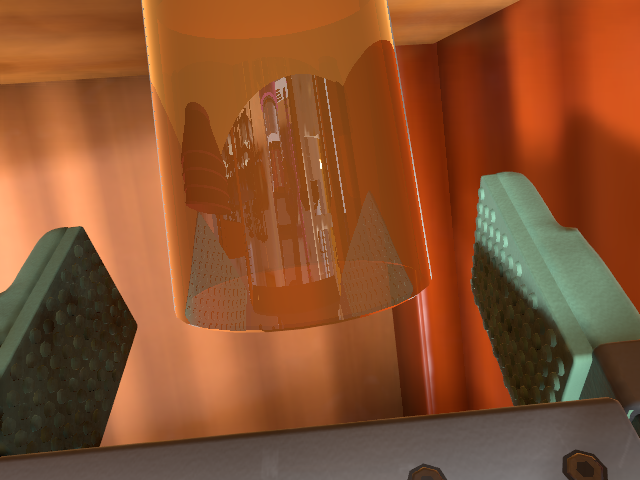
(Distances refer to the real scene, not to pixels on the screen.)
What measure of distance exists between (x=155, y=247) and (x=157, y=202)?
0.89 inches

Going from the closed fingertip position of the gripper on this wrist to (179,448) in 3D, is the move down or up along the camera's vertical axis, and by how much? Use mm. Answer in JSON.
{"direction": "down", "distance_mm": 22}

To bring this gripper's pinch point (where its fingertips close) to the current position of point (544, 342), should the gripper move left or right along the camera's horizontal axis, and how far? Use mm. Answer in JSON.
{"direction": "right", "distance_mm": 47}

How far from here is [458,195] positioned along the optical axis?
0.850 feet

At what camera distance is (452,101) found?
25.0 centimetres

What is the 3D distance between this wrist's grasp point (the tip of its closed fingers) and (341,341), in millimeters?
171

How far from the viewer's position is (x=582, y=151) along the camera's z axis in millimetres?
181

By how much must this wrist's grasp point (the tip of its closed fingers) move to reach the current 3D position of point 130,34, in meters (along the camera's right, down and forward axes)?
(-0.058, -0.076, 0.044)

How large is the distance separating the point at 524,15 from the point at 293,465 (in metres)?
0.195

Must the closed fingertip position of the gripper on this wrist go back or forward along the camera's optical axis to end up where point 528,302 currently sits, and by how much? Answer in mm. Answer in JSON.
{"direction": "back", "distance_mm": 37}

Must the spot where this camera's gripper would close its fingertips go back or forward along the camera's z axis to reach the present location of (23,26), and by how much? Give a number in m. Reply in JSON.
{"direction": "forward", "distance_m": 0.023}

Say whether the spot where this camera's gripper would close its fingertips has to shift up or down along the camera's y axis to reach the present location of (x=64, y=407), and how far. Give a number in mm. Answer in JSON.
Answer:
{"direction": "down", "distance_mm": 30}

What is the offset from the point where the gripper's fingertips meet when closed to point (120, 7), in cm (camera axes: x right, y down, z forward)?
(-5.1, -7.3, 1.7)

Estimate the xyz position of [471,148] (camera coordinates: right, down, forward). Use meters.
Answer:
(0.073, -0.044, 0.242)

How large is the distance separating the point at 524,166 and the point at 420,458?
17.6 cm

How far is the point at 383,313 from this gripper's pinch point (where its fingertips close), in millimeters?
178

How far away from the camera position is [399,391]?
308 mm

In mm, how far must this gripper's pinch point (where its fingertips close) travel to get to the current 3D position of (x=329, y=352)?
171

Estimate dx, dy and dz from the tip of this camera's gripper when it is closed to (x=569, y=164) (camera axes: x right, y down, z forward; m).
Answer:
(0.100, -0.033, 0.056)

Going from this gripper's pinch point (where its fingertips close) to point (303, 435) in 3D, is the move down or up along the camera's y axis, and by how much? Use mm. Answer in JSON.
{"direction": "down", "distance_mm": 20}
